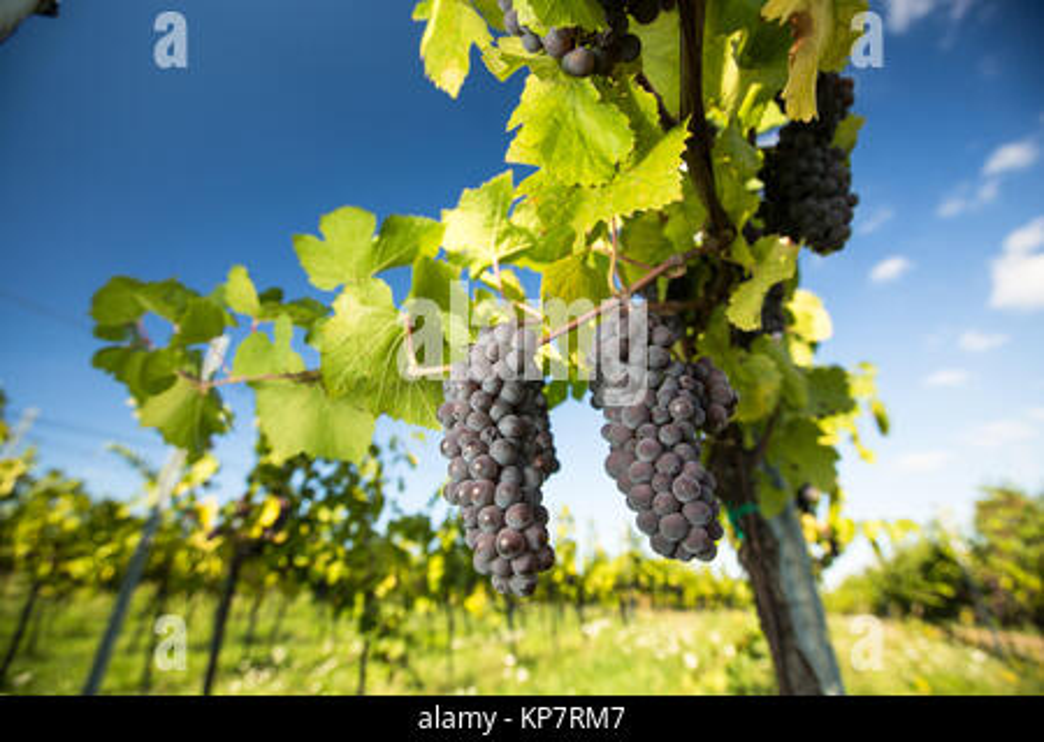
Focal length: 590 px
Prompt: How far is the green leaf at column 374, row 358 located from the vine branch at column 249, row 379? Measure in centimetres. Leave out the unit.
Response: 15.0

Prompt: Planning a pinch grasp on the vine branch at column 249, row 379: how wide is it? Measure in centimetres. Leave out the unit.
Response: 0.5

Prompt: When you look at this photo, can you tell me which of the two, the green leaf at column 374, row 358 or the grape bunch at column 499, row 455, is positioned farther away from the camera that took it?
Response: green leaf

